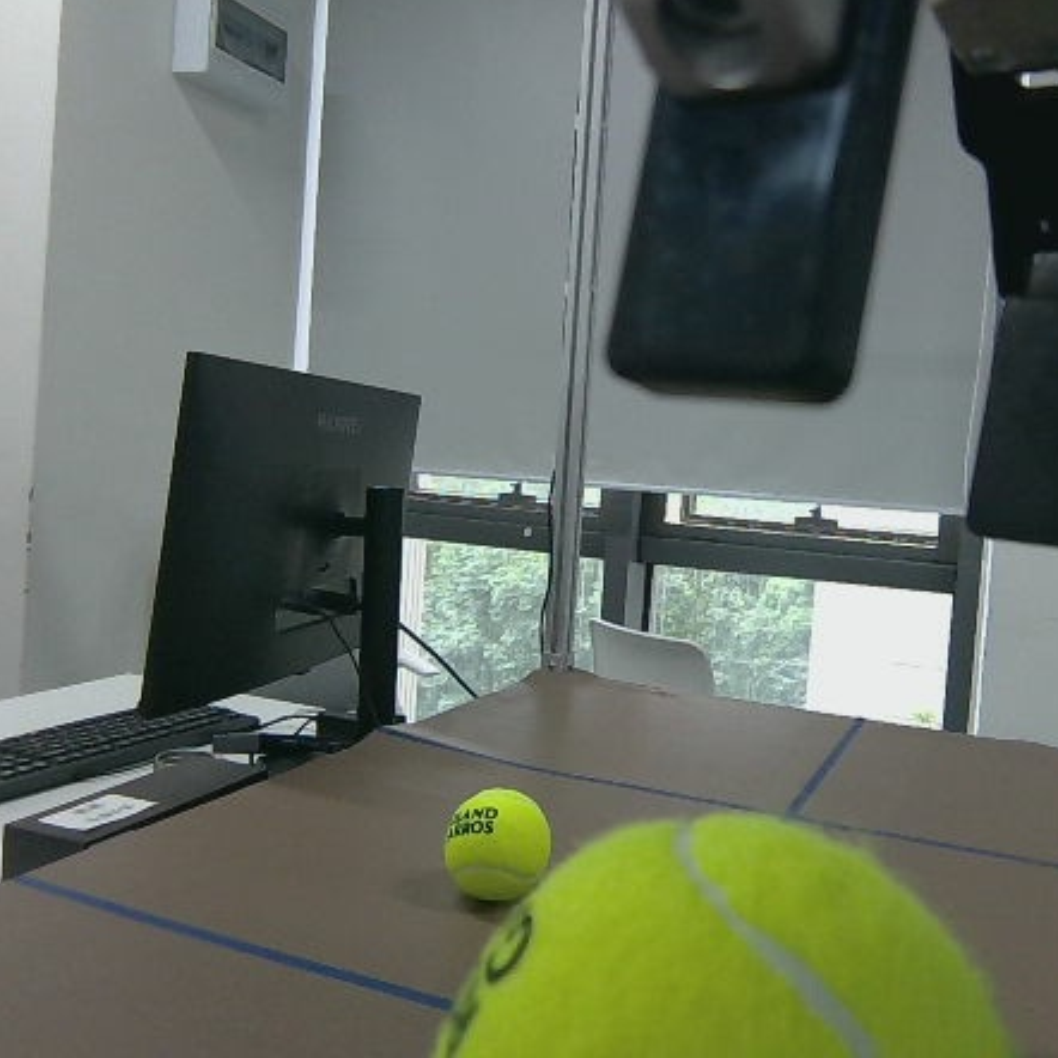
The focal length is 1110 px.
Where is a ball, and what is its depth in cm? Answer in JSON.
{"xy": [496, 836], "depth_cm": 68.7}
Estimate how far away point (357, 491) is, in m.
1.262
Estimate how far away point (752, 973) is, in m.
0.112
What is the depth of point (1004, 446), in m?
0.175
